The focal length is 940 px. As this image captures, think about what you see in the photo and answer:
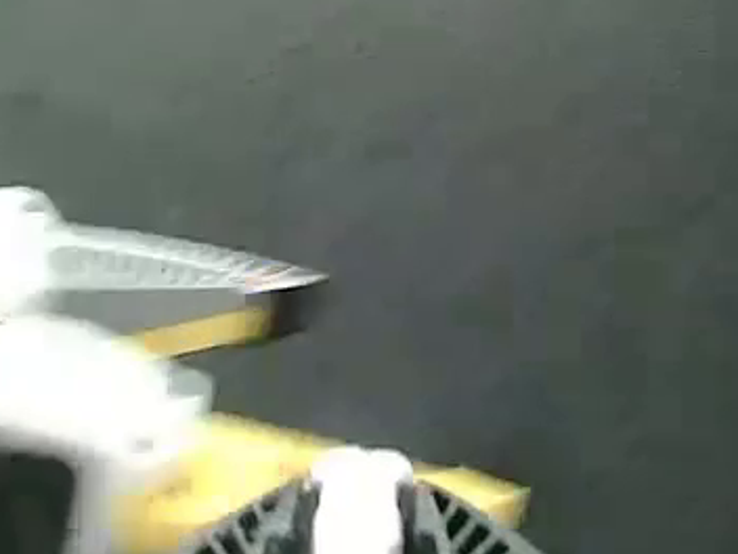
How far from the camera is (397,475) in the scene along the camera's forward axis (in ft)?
0.431

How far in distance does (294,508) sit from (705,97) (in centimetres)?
21.5

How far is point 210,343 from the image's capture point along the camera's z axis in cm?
25.7

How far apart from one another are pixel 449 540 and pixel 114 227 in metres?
0.265

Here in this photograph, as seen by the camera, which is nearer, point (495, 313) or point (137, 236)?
point (495, 313)

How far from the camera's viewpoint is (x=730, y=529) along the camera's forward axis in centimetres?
20.3

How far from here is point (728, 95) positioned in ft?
0.929

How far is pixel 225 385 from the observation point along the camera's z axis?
28.6 centimetres

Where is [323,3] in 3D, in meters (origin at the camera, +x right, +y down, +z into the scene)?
(-0.017, -0.109, 0.393)

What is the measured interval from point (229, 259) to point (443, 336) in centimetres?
8.9

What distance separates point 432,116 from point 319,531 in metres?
0.223

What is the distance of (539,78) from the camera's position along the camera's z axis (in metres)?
0.318

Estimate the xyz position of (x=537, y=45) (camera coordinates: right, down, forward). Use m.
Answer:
(0.058, -0.079, 0.329)

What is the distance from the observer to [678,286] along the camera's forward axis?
0.248 meters

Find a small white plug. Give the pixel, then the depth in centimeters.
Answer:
(361, 552), 12.0 centimeters

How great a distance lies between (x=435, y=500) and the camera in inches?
4.94

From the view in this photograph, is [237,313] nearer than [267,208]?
Yes

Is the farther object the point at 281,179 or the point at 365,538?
the point at 281,179
